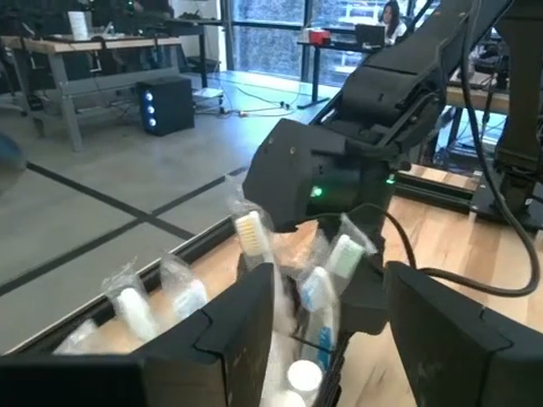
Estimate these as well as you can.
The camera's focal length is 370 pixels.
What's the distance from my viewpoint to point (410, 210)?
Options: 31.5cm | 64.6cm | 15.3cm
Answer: 64.6cm
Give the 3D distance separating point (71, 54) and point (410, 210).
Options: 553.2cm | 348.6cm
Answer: 348.6cm
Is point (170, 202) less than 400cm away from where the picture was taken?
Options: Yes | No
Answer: Yes
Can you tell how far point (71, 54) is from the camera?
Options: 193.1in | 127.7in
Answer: 127.7in
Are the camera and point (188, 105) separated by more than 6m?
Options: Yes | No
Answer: No
